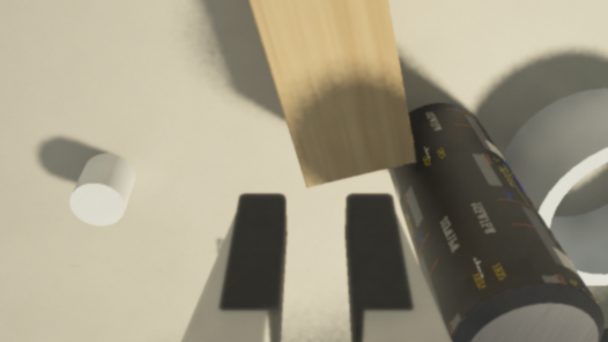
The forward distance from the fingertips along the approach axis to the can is 5.3 centimeters.
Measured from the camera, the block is 21.3 centimeters away.
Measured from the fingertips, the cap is 18.7 centimeters away.
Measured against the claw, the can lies right.
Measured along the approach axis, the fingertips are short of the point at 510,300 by 3.6 centimeters.
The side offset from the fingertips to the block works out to 0.2 centimeters to the right.
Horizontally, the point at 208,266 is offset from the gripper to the left.
